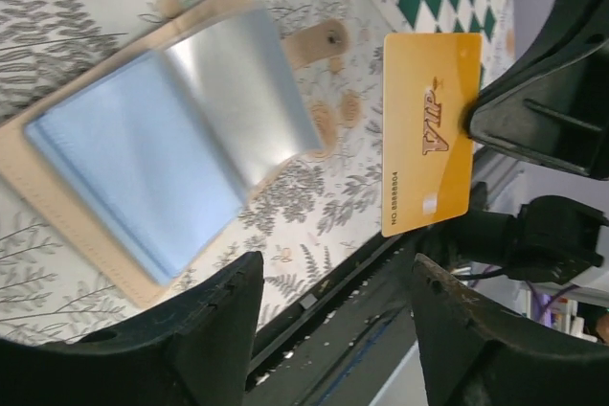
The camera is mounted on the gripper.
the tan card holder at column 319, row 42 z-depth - 25.2 cm
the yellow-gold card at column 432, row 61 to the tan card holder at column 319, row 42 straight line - 10.6 cm
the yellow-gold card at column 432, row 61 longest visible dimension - 8.3 cm
